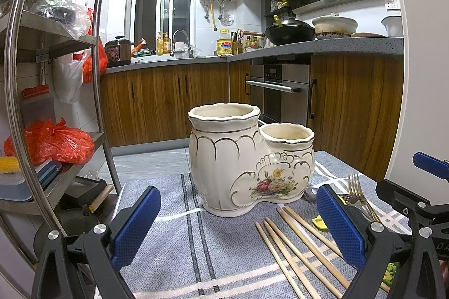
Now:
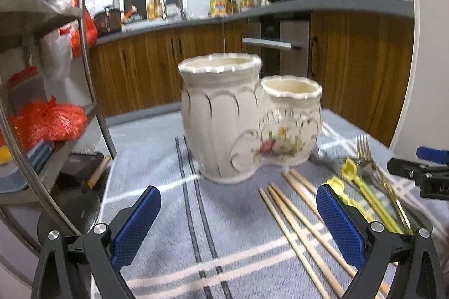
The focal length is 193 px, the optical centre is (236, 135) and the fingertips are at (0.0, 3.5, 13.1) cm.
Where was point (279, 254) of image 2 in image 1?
[271, 278]
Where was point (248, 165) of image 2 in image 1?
[246, 201]
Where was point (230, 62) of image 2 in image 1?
[233, 111]
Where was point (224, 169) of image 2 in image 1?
[225, 204]
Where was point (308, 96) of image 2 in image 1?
[301, 141]
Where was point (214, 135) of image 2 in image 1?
[216, 174]
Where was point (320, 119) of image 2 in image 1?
[312, 162]
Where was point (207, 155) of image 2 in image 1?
[210, 191]
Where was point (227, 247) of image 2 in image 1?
[224, 270]
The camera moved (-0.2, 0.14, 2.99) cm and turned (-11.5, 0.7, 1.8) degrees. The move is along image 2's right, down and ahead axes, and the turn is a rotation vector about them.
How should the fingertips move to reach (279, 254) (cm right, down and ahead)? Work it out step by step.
Same point in image 1: (271, 278)
Lens distortion: too large to triangulate
Depth by eye ≈ 14.1 cm
Right of the camera ≈ 3.7 cm
Down from the camera ≈ 10.4 cm
From the fingertips = (right, down, depth) - fingertips = (3.7, 10.4, 14.1) - (0.0, 3.5, 13.1) = (3.7, 6.9, 1.0) cm
Between the fingers? no
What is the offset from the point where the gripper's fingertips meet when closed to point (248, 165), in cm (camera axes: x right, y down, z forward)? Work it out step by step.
Same point in image 1: (246, 201)
Lens distortion: small
Corrected for the turn = (246, 201) rotated by (11.5, -0.7, -1.8) degrees = (245, 160)
Disparity in y = 160 - 165 = -5 px, too small to triangulate
Depth by eye ≈ 21.1 cm
Right of the camera = (x - centre x) * depth / focal length = (248 - 236) * 21.1 / 193 = 1.3 cm
Down from the camera = (y - centre y) * depth / focal length = (165 - 135) * 21.1 / 193 = 3.3 cm
From the fingertips = (right, down, depth) - fingertips = (1.3, 3.3, 21.1) - (0.0, 3.5, 13.1) = (1.3, -0.2, 8.0) cm
Between the fingers? no
